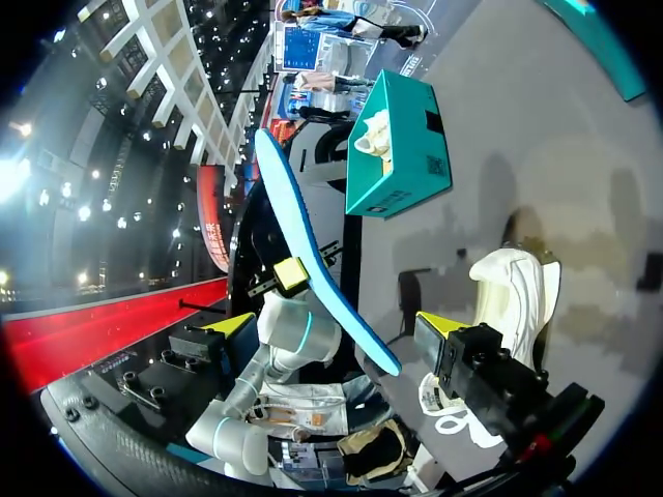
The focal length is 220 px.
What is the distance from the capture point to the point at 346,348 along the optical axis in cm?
265.3

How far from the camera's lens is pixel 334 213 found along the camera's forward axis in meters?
2.735

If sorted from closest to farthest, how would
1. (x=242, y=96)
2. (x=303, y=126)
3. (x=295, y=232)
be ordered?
(x=295, y=232) < (x=303, y=126) < (x=242, y=96)

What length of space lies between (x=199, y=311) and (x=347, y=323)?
7.438 m

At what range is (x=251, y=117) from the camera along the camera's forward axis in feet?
21.022

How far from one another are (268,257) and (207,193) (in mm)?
6719

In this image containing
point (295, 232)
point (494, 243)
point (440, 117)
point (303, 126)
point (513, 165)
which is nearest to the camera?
point (295, 232)

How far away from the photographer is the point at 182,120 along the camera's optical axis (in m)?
4.741

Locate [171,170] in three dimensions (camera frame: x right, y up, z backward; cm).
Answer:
(-470.7, 194.5, -477.2)

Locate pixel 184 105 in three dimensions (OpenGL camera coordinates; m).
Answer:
(-4.437, 3.912, -4.413)

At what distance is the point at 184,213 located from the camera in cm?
547.6

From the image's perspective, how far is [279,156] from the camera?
0.146m

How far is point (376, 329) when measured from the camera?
0.743 metres

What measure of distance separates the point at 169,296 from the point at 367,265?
650.5 centimetres

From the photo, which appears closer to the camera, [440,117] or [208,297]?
[440,117]

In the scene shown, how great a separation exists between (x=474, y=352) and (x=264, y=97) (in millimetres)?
8543

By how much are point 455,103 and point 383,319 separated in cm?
66.4

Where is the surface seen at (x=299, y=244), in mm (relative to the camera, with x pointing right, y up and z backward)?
(-29, -5, -173)

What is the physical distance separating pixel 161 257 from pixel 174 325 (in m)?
2.142

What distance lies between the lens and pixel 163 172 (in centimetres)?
448.1

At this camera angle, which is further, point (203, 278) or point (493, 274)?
point (203, 278)

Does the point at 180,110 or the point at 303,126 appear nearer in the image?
the point at 303,126

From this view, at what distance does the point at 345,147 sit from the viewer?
285.4 cm
